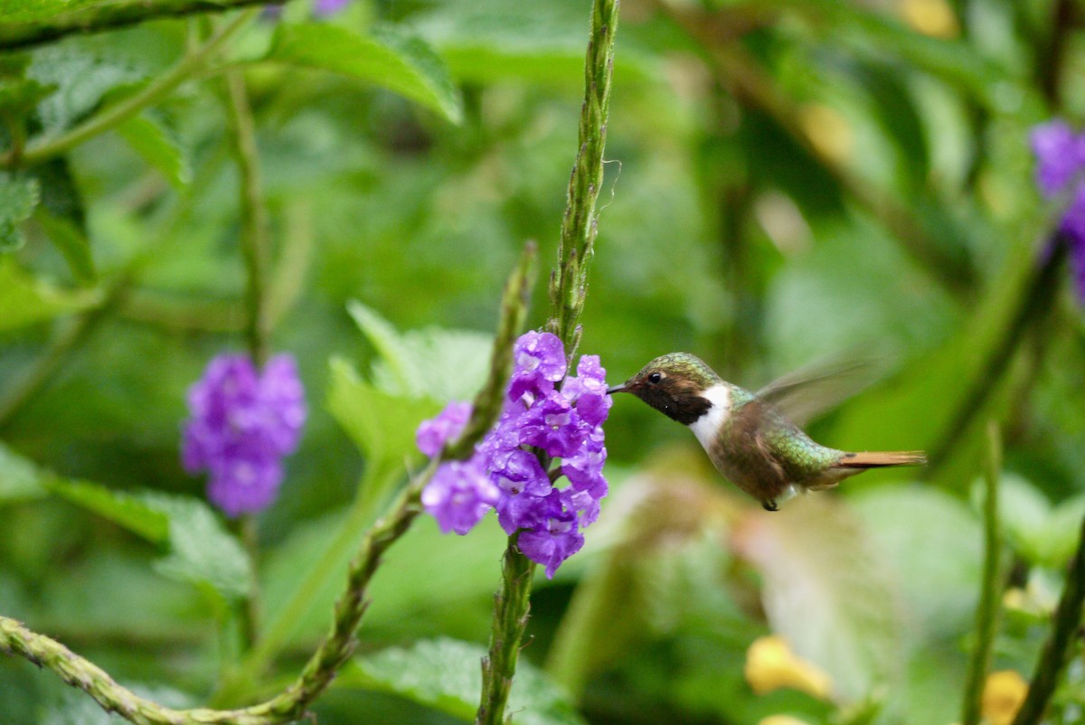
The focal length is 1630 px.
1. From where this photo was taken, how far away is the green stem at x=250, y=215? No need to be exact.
46cm
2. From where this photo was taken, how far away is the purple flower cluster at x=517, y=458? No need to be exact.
33cm
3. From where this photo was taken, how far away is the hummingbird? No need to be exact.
42cm
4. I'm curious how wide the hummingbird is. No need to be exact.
2cm
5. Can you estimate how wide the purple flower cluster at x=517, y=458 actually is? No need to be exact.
4cm
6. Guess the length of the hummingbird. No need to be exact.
8cm
